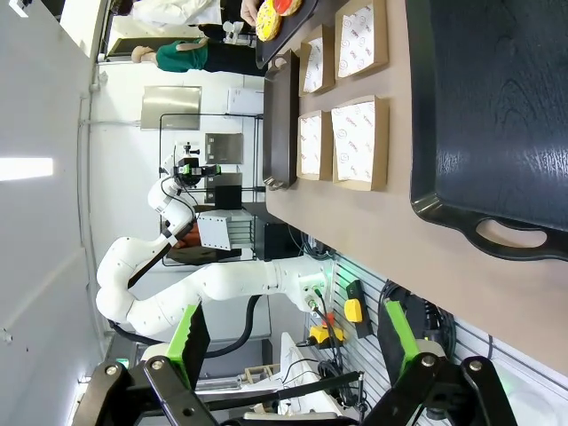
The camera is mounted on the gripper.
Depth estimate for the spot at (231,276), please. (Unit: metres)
0.93 m
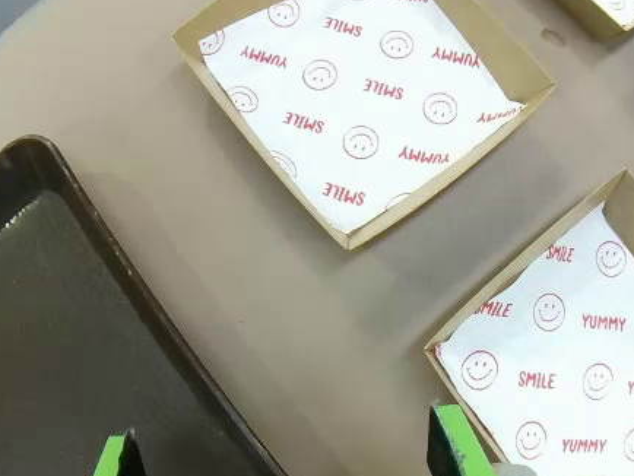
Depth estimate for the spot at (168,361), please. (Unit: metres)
0.24 m
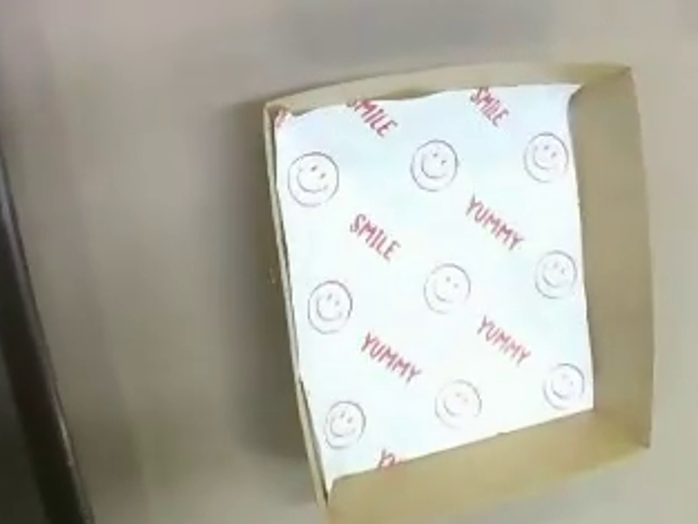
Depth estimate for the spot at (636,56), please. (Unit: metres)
0.30 m
